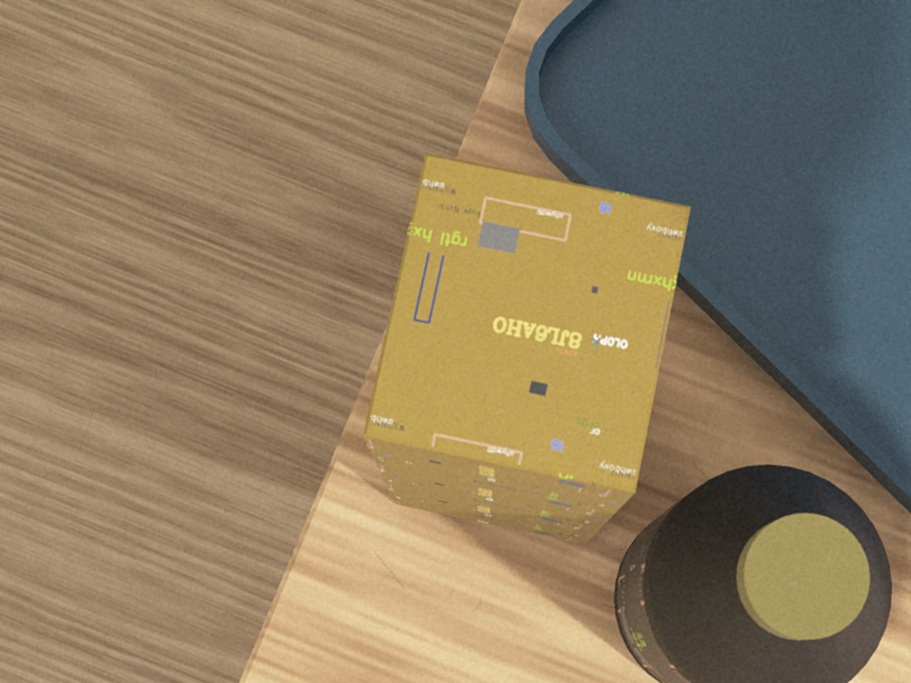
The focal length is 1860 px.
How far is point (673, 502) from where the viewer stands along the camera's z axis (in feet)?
2.056

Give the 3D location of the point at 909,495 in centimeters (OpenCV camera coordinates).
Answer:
(14.9, 5.1, 61.0)

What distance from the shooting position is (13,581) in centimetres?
134.9

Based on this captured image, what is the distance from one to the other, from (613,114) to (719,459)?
0.125 m

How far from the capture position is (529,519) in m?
0.571

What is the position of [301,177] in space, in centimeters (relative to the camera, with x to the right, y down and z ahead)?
(-11.6, -12.3, 139.8)

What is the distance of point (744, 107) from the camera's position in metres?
0.647

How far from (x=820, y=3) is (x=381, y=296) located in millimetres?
756

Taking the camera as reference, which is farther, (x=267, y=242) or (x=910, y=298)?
(x=267, y=242)

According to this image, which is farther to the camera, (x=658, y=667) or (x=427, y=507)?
(x=427, y=507)

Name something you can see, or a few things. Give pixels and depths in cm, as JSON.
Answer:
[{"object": "bottle", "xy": [755, 583], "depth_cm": 44.3}]

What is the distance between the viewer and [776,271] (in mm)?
637

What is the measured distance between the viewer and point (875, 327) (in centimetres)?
63.3

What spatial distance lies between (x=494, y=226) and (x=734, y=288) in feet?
0.693

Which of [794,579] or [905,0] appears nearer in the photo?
[794,579]

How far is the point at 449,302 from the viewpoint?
1.443ft

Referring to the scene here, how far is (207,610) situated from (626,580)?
0.814 m

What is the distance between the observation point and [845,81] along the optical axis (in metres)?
0.648
